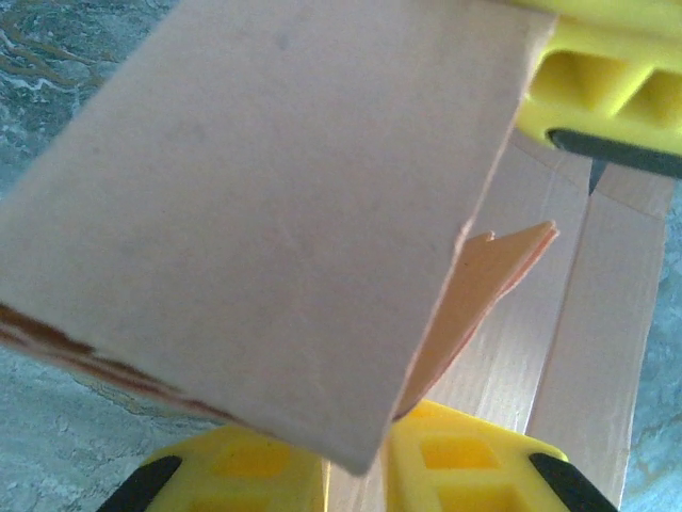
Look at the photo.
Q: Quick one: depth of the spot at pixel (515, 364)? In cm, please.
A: 16.7 cm
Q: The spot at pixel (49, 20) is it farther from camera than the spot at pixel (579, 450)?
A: No
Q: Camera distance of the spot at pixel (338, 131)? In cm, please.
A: 4.3 cm
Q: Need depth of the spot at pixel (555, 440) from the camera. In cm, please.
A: 16.4 cm
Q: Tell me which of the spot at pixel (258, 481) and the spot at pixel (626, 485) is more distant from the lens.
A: The spot at pixel (626, 485)
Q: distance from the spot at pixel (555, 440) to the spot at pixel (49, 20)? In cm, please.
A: 24.0 cm
